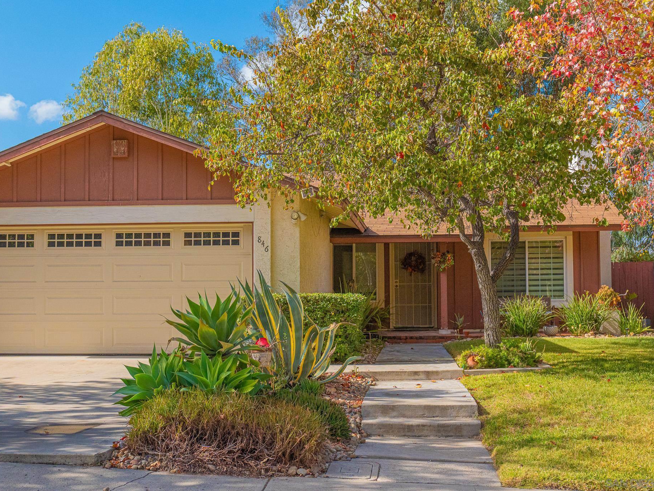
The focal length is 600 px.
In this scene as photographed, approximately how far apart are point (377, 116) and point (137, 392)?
184 inches

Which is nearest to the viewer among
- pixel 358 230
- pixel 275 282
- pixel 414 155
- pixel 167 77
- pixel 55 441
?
pixel 55 441

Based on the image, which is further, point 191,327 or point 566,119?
point 566,119

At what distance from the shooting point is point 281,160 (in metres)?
10.4

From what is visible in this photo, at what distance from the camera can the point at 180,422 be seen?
5.09 meters

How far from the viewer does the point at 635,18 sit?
7.52 m

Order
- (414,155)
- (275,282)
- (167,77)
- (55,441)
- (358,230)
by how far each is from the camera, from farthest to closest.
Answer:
(167,77), (358,230), (275,282), (414,155), (55,441)

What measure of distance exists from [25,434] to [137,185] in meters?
6.37

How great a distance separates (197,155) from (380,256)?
673 centimetres

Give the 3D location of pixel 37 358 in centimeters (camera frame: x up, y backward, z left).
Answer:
(-209, -1115, 538)

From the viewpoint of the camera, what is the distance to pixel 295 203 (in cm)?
1098

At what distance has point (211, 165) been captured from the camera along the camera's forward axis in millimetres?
9671

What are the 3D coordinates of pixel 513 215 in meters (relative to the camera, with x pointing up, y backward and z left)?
(0.47, -9.41, -2.91)

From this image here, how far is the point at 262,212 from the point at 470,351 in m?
4.41

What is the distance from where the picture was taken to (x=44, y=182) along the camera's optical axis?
11412 millimetres

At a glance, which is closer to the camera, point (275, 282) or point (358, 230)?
point (275, 282)

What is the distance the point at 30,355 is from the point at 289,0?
17680 millimetres

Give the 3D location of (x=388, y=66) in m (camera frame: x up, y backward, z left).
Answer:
(2.36, -7.95, -0.81)

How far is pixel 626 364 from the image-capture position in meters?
9.06

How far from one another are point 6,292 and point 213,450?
853 cm

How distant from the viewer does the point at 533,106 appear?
26.0 ft

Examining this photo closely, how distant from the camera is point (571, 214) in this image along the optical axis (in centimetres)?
1410

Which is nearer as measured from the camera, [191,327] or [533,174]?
[191,327]
